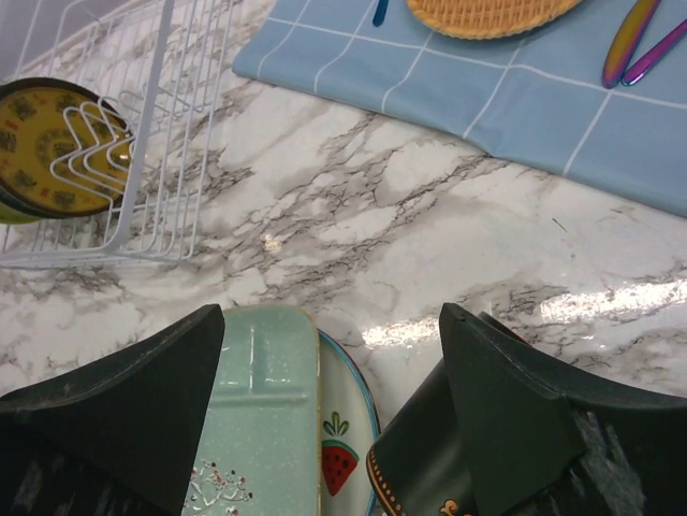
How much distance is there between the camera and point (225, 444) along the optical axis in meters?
0.336

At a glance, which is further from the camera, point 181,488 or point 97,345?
point 97,345

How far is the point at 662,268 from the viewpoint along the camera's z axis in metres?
0.272

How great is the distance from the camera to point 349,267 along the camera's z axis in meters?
0.365

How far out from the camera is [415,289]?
1.102ft

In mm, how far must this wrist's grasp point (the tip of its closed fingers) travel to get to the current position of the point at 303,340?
175

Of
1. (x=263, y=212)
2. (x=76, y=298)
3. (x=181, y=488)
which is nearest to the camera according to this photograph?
(x=181, y=488)

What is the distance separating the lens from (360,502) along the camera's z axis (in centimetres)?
29.5

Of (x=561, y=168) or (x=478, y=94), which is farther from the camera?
(x=478, y=94)

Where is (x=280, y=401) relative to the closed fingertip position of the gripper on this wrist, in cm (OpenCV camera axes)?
(-4.4, 8.9, 17.4)

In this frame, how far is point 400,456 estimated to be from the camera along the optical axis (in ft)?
0.722

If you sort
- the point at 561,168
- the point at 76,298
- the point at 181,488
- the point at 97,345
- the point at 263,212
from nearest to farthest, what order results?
the point at 181,488 → the point at 561,168 → the point at 263,212 → the point at 97,345 → the point at 76,298

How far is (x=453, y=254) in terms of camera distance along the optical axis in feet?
1.084

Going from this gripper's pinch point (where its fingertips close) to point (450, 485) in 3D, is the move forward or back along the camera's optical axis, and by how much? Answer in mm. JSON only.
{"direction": "forward", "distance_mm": 51}

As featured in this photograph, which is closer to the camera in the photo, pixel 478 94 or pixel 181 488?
pixel 181 488

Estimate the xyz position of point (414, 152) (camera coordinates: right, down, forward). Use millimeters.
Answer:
(59, -94, 366)

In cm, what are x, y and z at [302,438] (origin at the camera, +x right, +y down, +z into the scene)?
(-3.2, 13.0, 30.7)

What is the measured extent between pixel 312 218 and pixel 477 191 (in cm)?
14.7

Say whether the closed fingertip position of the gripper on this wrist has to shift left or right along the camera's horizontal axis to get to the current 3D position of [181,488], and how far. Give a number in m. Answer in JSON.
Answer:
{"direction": "left", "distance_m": 0.038}

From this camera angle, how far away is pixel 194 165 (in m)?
0.474

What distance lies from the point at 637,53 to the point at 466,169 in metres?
0.145

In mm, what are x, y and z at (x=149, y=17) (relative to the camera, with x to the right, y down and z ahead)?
(-277, -341, 586)

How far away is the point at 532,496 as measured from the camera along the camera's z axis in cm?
7.7

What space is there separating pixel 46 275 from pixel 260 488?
1.377 ft

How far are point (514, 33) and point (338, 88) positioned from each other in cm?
15.9

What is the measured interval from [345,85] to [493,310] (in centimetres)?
24.4

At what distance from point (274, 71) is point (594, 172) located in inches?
12.57
